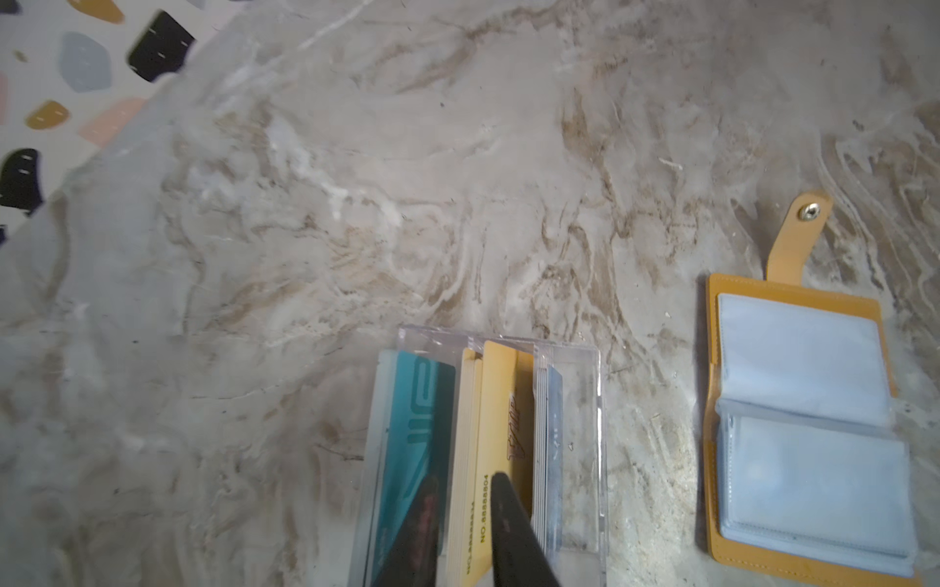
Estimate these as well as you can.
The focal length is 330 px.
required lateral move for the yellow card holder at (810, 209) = right
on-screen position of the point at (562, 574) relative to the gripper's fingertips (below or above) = below
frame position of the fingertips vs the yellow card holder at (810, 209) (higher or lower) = lower
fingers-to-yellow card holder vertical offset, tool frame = up 5 cm
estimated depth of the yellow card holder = 20 cm
